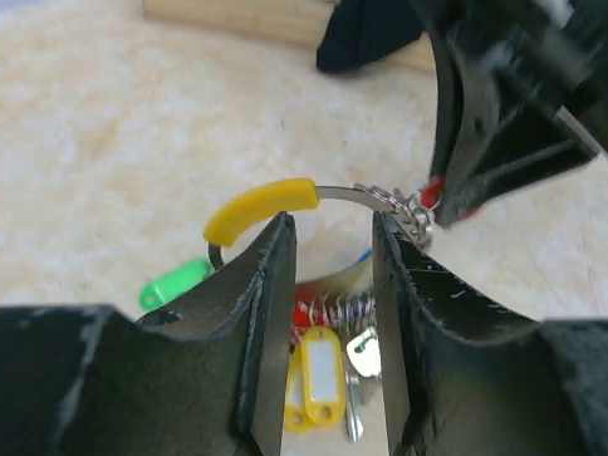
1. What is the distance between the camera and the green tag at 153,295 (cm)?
Somewhere near 28.7 centimeters.
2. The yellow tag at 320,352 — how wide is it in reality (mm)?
I'd say 22 millimeters.
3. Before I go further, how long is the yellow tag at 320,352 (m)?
My estimate is 0.051 meters.
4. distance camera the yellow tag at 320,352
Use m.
Looks like 0.275 meters.
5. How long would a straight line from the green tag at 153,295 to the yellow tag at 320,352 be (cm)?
roughly 10.3 centimeters
